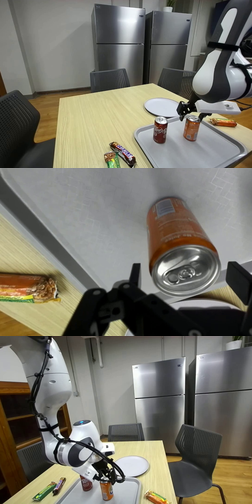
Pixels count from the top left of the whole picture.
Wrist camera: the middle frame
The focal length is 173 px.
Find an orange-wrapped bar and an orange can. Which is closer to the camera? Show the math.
Orange-wrapped bar: at (26, 288), depth ≈ 24.7 cm
Orange can: at (177, 226), depth ≈ 14.6 cm
Comparison: 14.6 < 24.7
Answer: orange can
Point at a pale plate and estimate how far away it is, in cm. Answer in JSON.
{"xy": [204, 303], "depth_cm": 31.5}
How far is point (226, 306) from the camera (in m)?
0.319
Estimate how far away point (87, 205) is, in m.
0.205
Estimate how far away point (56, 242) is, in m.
0.230
